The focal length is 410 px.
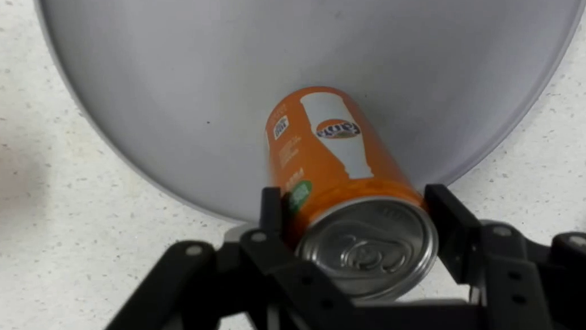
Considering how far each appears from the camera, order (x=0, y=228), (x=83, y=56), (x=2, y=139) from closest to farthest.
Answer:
(x=83, y=56)
(x=2, y=139)
(x=0, y=228)

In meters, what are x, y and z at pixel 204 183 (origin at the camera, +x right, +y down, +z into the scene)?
(-0.052, 0.011, 0.240)

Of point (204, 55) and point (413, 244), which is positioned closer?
point (413, 244)

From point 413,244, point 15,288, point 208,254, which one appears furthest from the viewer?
point 15,288

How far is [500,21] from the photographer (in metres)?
0.23

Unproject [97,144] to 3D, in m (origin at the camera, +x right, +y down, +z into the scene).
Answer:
(-0.109, -0.011, 0.227)

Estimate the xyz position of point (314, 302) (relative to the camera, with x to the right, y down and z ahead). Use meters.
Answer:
(0.004, 0.028, 0.085)

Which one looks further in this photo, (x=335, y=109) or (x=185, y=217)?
(x=185, y=217)

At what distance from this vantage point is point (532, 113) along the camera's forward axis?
0.27m

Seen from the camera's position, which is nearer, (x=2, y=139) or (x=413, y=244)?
(x=413, y=244)

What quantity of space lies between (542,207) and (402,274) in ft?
0.67

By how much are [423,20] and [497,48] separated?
48mm

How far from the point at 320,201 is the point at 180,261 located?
0.180 ft

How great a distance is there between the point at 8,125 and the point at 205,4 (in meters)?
0.12

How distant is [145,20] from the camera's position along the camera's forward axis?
0.649 ft

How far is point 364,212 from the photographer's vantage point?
14.6 cm

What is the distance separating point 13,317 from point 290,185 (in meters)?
0.24

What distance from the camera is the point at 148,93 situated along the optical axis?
0.21m

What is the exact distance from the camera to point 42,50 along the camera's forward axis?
7.82 inches

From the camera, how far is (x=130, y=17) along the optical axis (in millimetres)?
196

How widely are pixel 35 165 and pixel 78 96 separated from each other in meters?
0.06

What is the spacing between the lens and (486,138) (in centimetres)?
25.6

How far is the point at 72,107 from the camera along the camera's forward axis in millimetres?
215
